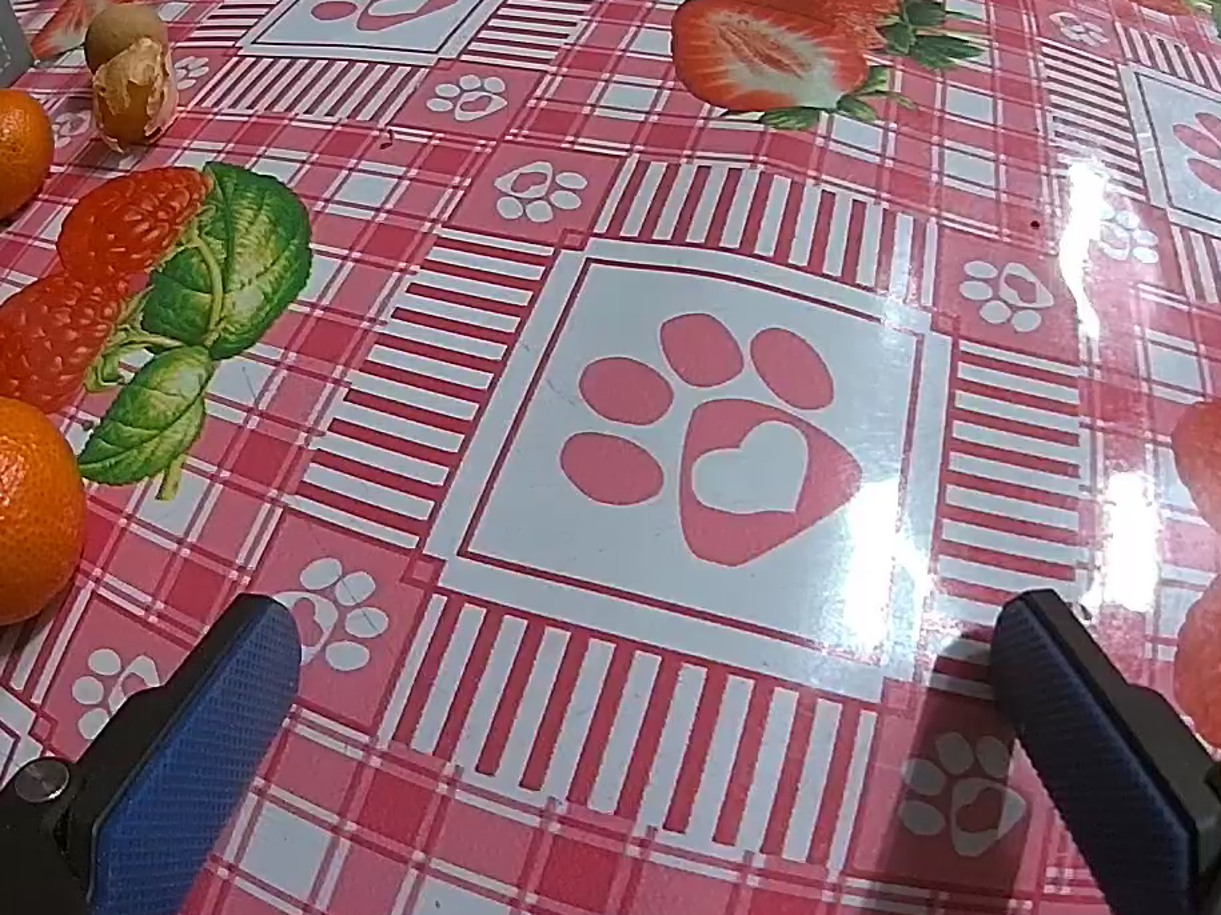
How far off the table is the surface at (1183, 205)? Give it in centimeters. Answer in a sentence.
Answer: Its height is 0.0 cm.
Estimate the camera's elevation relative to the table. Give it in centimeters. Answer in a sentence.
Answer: It's 11.4 cm up.
